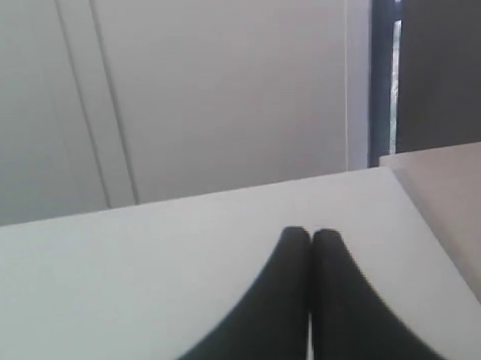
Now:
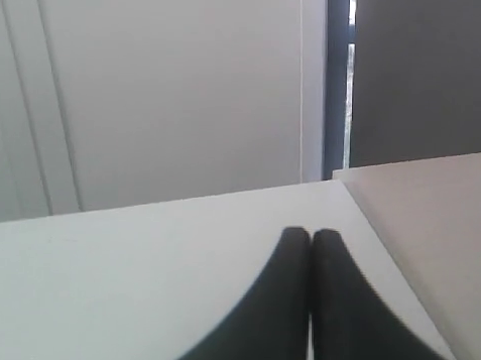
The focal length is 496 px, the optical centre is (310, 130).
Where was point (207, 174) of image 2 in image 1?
[254, 159]
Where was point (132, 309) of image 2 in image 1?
[186, 300]
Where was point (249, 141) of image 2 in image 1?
[295, 125]
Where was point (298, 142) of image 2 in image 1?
[344, 125]
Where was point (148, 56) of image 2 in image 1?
[193, 44]
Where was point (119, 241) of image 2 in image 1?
[172, 231]
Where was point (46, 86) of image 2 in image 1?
[98, 77]
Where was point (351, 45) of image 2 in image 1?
[397, 22]
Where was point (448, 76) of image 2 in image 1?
out of view
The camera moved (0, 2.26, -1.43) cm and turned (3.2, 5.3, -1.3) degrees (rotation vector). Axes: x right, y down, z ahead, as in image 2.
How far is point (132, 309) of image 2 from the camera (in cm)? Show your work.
Match in image 1: (186, 300)
Lens distortion: small
Without the rotation = (186, 300) rotated by (-3.2, -5.3, 1.3) degrees = (128, 334)
Shift in y = 334 - 309 = 25 px
Pixels from centre = 334 - 130 = 204 px
Depth = (focal length * move down - pixels from centre * move ahead) / shift = (496 * 2.26 - 204 * (-1.43)) / 25 = (1120.96 - (-291.72)) / 25 = 1412.68 / 25 = 56.5 cm
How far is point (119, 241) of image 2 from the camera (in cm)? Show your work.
Match in image 1: (172, 231)
Lens distortion: small
Without the rotation = (172, 231) rotated by (-3.2, -5.3, 1.3) degrees = (116, 260)
Shift in y = 260 - 241 = 19 px
Pixels from centre = 260 - 130 = 130 px
Depth = (focal length * move down - pixels from centre * move ahead) / shift = (496 * 2.26 - 130 * (-1.43)) / 19 = (1120.96 - (-185.9)) / 19 = 1306.86 / 19 = 68.8 cm
